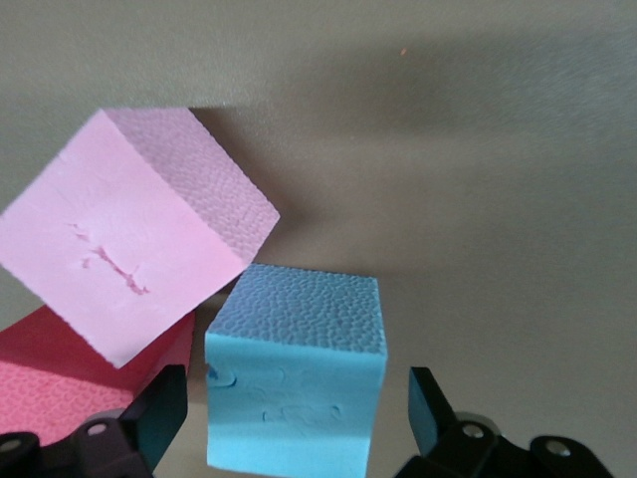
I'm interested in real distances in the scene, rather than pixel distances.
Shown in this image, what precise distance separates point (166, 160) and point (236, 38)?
64 millimetres

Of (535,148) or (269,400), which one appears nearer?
(269,400)

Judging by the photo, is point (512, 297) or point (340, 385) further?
point (512, 297)

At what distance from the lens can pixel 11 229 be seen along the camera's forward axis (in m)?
0.115

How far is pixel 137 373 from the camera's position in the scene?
0.136m

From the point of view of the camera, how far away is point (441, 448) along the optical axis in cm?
9.6

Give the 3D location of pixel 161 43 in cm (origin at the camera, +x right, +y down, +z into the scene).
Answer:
(-6.3, -7.8, 15.0)

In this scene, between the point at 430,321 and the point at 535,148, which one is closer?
the point at 535,148

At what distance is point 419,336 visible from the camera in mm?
186

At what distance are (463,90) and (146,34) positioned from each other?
125 mm

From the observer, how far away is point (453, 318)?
18.1 centimetres

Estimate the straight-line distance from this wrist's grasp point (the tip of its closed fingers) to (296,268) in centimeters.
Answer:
5.2

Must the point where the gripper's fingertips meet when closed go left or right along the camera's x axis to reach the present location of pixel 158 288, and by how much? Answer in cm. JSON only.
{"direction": "left", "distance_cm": 4.0}

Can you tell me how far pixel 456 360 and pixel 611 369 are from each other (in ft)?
0.245

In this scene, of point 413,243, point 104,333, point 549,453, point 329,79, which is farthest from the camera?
point 413,243

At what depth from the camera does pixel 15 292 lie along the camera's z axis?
19.2 centimetres

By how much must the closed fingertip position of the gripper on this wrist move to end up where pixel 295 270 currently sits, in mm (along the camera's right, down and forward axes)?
(-2, -50, 11)

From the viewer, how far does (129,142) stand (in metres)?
0.105

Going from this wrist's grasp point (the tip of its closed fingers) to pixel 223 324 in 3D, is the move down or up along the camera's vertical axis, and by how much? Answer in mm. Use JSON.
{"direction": "up", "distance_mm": 35}

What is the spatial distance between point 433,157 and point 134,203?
0.370 ft

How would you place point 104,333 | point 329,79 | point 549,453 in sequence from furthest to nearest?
1. point 329,79
2. point 104,333
3. point 549,453

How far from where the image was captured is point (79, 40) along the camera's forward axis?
151 millimetres

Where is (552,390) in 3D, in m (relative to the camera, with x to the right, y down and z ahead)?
(0.116, 0.074, 0.192)

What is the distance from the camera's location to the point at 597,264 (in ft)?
0.553

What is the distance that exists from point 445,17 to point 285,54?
0.200 ft

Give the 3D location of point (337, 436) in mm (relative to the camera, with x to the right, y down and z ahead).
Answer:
(6, 67, 133)

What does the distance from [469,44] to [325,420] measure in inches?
5.75
